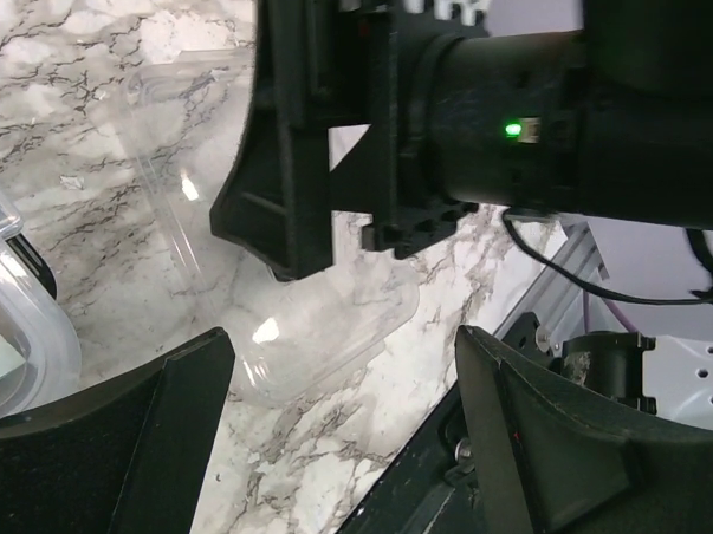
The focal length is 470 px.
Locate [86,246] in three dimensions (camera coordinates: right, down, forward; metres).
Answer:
(-0.144, -0.011, 0.249)

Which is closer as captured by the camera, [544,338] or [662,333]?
[544,338]

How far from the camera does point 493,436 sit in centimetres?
10.7

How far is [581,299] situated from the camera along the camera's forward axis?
1.996 feet

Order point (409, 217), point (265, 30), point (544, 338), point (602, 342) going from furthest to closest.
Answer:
point (544, 338) → point (602, 342) → point (409, 217) → point (265, 30)

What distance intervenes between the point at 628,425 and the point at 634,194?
8.2cm

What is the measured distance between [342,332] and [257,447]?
0.332 feet

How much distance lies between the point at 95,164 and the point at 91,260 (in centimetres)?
5.4

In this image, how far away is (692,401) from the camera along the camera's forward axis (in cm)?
29.9

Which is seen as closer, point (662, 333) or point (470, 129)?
point (470, 129)

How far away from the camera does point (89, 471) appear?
0.071 m

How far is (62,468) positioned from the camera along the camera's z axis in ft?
0.213

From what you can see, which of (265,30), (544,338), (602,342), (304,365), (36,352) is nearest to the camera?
(36,352)

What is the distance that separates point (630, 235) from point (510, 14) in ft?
1.061

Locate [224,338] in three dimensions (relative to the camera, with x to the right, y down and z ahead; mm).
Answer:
(-40, 22, 140)

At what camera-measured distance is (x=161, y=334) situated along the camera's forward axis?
0.871 ft

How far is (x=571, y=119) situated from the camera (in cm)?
12.7

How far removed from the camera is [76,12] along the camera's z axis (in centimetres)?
26.7

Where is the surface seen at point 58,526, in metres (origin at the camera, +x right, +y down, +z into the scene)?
(-0.042, 0.037, 0.065)

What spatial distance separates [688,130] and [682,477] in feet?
0.318

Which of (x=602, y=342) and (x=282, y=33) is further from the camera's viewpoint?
(x=602, y=342)

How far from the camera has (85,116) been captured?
26.1 cm

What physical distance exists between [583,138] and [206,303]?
229mm
